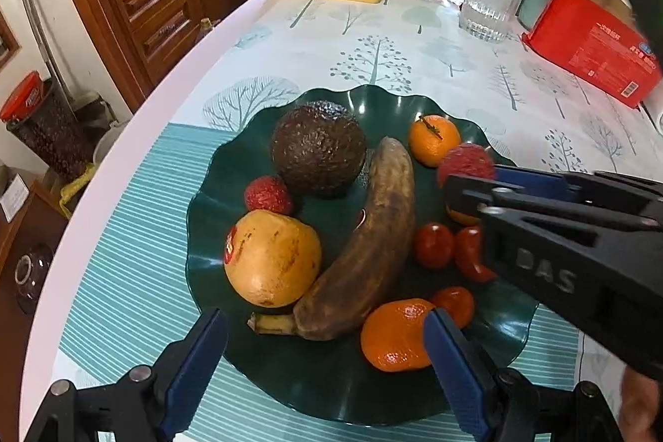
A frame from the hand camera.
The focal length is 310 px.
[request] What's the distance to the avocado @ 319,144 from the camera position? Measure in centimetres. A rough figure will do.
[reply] Approx. 17 centimetres
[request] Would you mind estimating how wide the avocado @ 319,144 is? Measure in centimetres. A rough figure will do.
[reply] Approx. 6 centimetres
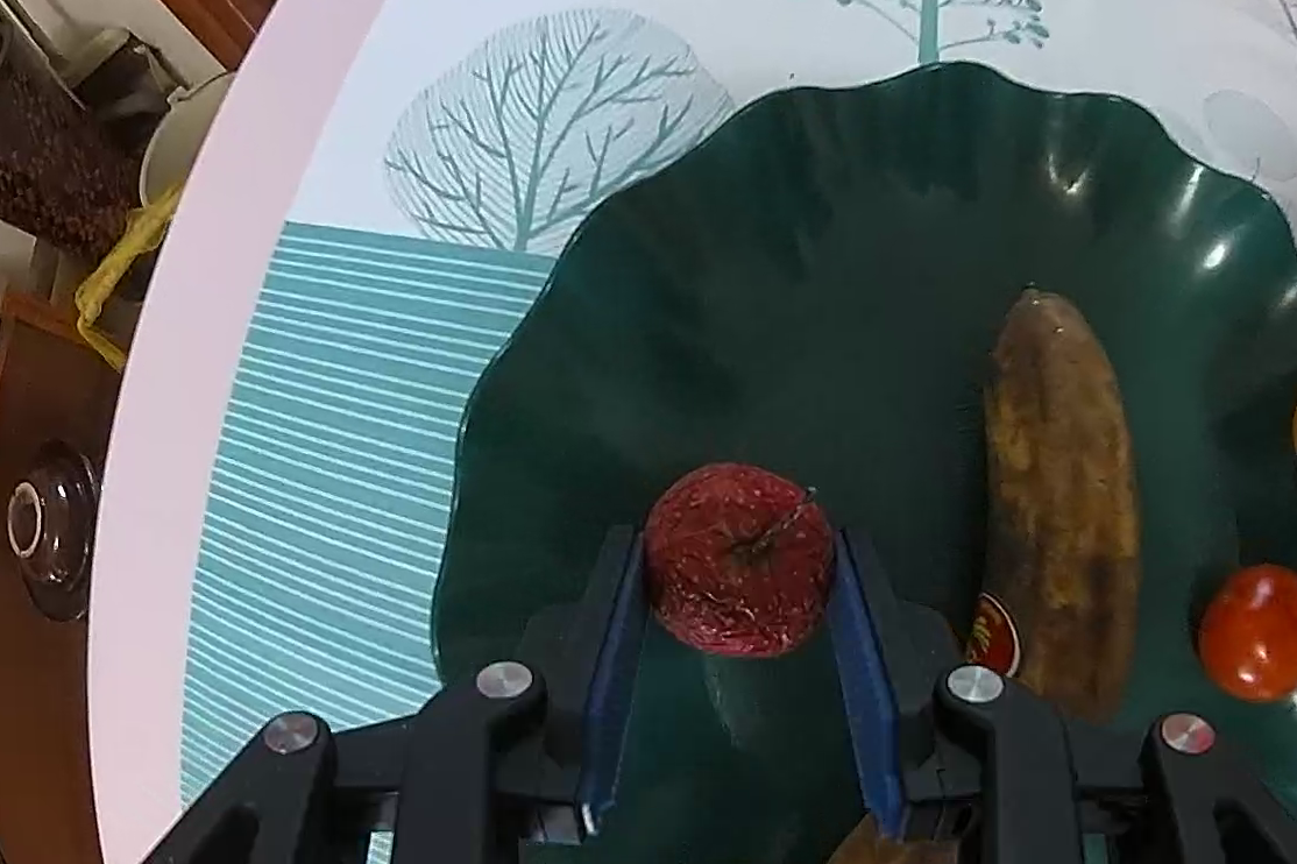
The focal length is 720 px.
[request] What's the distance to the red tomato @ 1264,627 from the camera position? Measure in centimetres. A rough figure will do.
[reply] Approx. 12 centimetres
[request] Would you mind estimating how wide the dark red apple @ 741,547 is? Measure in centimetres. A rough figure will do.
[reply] Approx. 3 centimetres
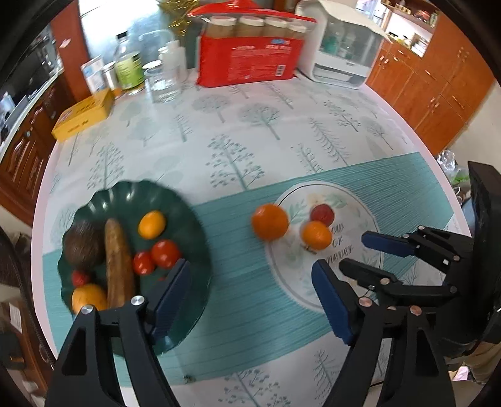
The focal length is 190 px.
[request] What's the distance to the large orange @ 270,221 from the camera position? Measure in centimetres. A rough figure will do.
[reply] Approx. 23 centimetres
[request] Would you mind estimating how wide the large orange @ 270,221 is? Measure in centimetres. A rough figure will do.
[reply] Approx. 5 centimetres
